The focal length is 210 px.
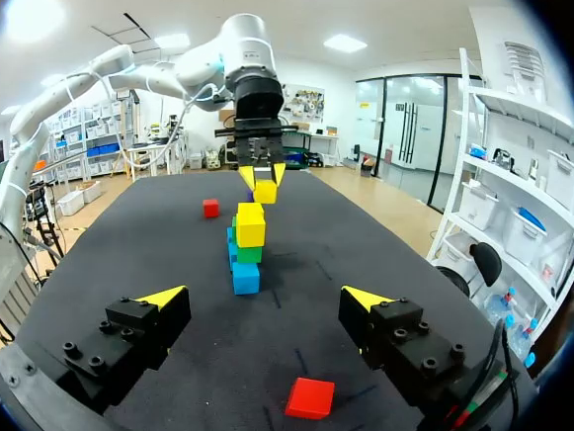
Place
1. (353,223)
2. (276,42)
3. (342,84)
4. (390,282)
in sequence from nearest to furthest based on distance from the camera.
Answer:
1. (390,282)
2. (353,223)
3. (276,42)
4. (342,84)

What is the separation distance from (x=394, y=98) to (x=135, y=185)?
14.810 feet

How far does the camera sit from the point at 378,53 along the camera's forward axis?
9.208ft

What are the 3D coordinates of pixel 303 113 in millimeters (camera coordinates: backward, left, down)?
(-4264, -402, -2277)

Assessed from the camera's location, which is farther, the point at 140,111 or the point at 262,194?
the point at 140,111

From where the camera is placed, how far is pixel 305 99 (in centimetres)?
413.3

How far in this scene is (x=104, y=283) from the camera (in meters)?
0.200

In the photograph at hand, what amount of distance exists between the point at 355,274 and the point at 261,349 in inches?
7.07

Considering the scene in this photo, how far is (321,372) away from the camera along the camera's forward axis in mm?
153

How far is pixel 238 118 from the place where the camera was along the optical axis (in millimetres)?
296

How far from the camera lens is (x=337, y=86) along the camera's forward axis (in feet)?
13.674

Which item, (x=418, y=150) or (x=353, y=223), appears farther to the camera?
(x=418, y=150)

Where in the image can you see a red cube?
[310, 397]

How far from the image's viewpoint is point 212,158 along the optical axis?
3701 mm

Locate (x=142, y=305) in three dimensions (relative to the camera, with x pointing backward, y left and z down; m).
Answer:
(-0.063, 0.057, 0.036)

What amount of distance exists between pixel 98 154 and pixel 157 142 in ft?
9.093

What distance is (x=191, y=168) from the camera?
3.795 metres

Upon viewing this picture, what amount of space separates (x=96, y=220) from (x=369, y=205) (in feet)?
9.281
